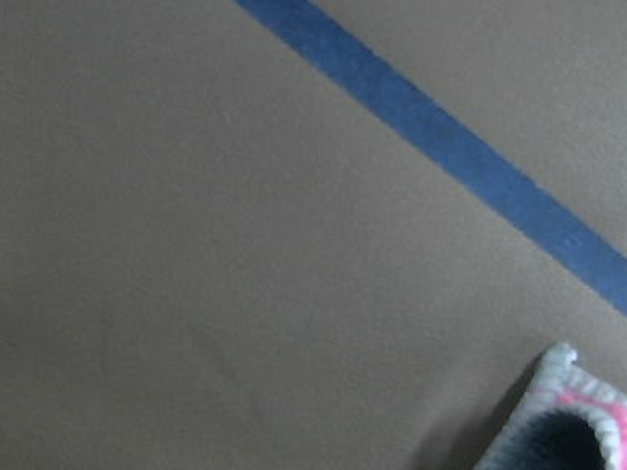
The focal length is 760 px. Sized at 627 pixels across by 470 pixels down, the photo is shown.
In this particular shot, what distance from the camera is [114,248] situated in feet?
0.49

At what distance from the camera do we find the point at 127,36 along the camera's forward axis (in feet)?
0.50

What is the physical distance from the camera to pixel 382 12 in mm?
161

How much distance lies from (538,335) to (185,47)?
95 mm

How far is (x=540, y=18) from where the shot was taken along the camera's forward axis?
16.5 cm

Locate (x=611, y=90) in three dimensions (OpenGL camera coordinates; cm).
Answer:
(6.5, 3.1, -16.6)

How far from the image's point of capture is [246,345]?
0.15m

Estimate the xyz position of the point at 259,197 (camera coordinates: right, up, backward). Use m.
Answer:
(-0.011, 0.008, -0.155)

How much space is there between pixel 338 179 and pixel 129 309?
0.05 metres

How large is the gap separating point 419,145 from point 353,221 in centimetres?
2.2

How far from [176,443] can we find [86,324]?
0.03m

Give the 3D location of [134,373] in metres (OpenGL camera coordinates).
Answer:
(-0.036, -0.027, -0.149)

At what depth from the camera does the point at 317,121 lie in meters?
0.16

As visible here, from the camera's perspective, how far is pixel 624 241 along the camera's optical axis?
0.538ft

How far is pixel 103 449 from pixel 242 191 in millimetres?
58

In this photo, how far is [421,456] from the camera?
0.15 m

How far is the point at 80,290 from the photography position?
149 mm

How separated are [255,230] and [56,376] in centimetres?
4.9
